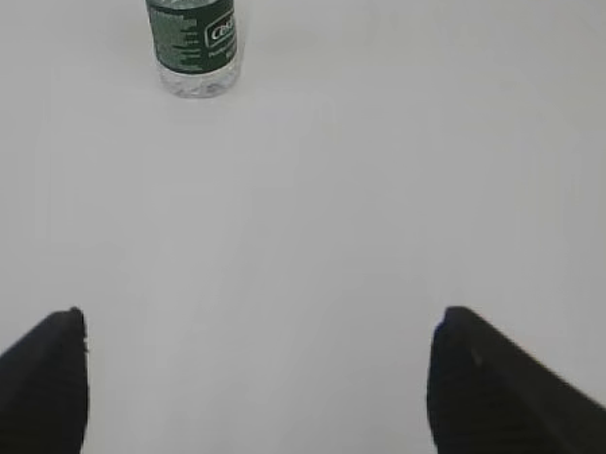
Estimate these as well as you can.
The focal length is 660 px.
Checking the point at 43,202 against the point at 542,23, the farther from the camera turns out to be the point at 542,23.
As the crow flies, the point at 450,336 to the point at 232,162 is 34.0 cm.
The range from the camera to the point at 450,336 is 10.7 cm.
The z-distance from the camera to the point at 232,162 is 43.5 cm.
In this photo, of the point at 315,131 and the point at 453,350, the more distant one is the point at 315,131.
